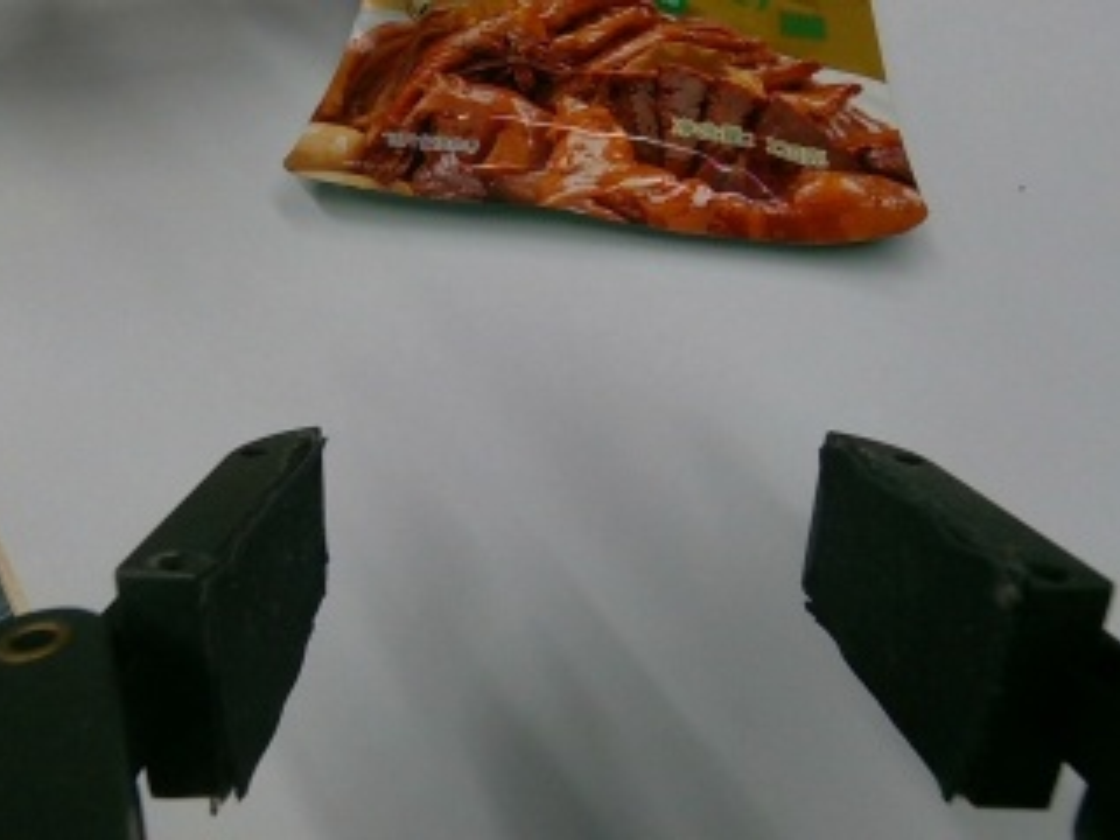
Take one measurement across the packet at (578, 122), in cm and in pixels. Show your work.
True span: about 16.1 cm
Edges: (313, 122), (890, 122)
Apparent span = 890 - 313 = 577 px
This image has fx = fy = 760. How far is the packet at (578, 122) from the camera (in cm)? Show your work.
Depth = focal length * true span / apparent span = 760 * 16.1 / 577 = 21.2 cm
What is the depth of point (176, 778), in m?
0.07
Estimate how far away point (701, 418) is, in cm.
16.9
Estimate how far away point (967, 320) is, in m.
0.18
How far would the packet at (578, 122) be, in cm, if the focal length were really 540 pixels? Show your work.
Depth = focal length * true span / apparent span = 540 * 16.1 / 577 = 15.1 cm
